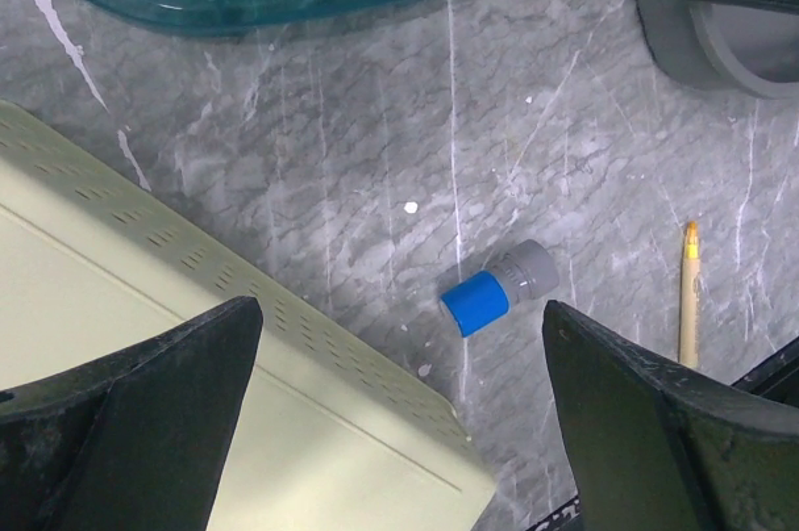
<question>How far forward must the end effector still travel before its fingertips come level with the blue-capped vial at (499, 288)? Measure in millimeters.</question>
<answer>85 mm</answer>
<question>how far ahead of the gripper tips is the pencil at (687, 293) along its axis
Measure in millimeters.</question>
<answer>124 mm</answer>
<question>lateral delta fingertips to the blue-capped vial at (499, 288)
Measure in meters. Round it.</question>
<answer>0.04 m to the right</answer>
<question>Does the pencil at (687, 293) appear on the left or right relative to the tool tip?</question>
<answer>right</answer>
